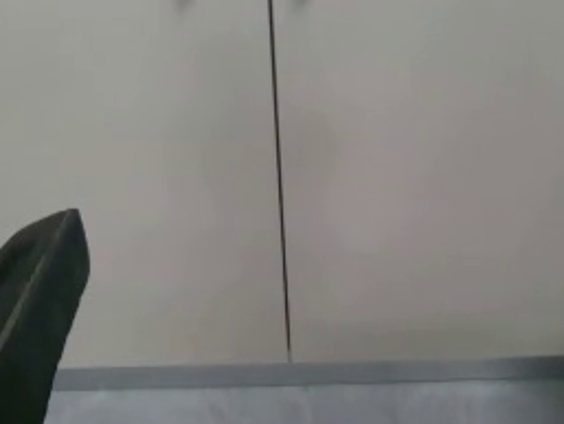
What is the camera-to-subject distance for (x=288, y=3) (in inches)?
19.23

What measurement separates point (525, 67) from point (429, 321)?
0.282 meters

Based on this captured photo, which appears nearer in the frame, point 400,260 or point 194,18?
point 194,18

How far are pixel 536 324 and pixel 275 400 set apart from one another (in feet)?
1.029

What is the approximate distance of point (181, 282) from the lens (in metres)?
0.657

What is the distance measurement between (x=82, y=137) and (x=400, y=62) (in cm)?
24.5

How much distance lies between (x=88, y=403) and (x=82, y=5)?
513mm

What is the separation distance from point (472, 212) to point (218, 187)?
0.218 metres

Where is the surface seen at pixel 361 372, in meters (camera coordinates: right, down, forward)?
(0.095, 0.191, 0.842)

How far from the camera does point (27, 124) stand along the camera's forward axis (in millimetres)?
548

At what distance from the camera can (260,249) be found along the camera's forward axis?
63.1 cm

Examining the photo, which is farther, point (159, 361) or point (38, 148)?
point (159, 361)

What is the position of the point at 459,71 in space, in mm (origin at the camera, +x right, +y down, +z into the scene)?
(130, -102, 524)

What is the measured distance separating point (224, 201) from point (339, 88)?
13.7 cm

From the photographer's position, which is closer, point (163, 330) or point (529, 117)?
point (529, 117)

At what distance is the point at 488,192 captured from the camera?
23.52 inches

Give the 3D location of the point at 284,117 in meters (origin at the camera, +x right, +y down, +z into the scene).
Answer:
(0.002, -0.071, 0.545)

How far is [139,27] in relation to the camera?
0.500 m

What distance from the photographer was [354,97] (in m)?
0.537

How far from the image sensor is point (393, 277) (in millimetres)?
662

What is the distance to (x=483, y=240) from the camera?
0.633 m
